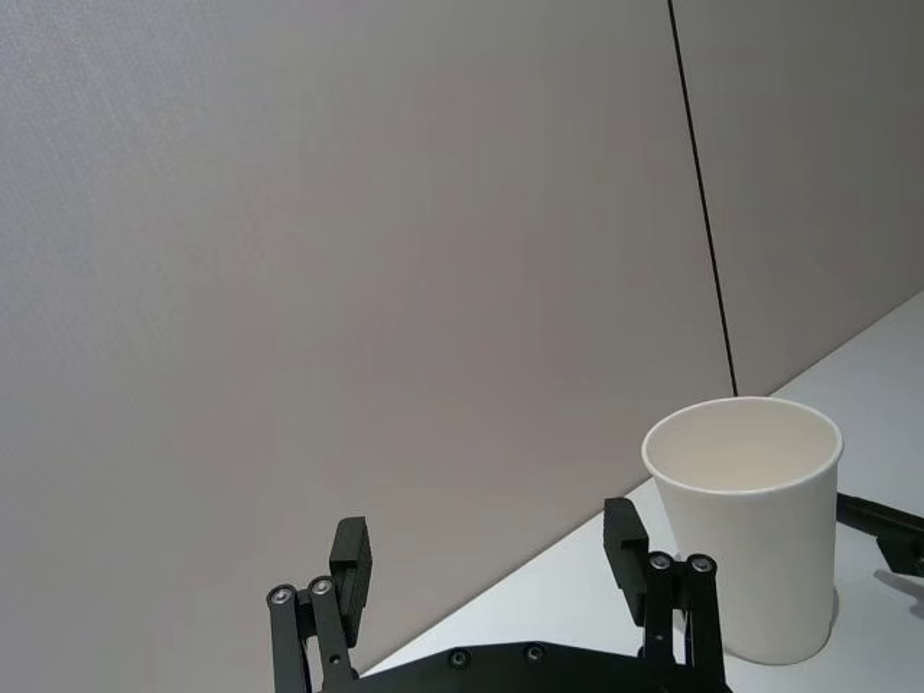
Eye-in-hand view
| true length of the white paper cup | 132 mm. |
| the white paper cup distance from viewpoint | 314 mm. |
